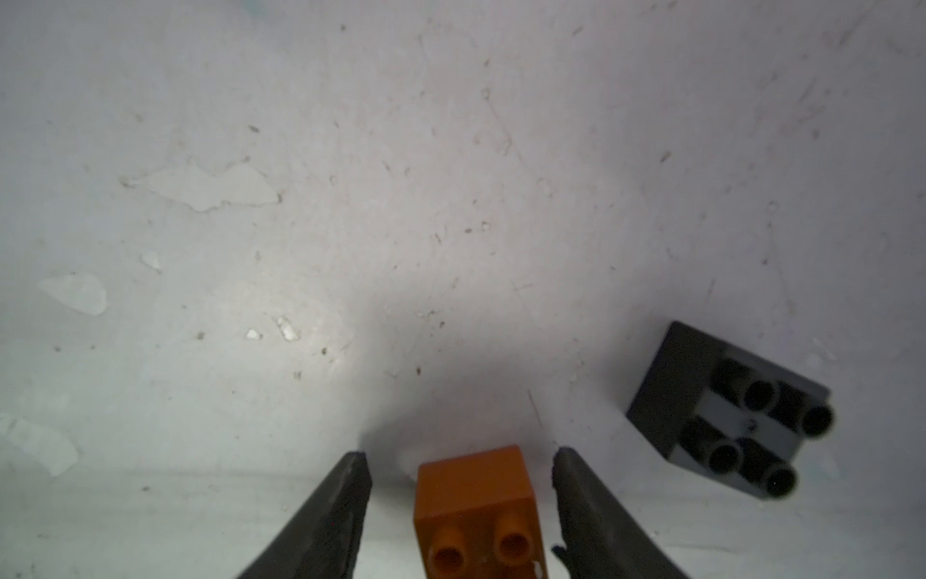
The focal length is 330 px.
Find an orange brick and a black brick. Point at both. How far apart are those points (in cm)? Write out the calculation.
Orange brick: pixel (476, 500), depth ≈ 8.4 cm
Black brick: pixel (722, 411), depth ≈ 7.9 cm
Offset in the image plane ≈ 6.4 cm
Depth offset = 8.4 − 7.9 = 0.5 cm
Total distance = √(offset in the image plane² + depth offset²) = √(6.4² + 0.5²) = 6.4 cm
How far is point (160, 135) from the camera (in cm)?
8.3
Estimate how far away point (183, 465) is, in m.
0.097
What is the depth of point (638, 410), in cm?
9.6
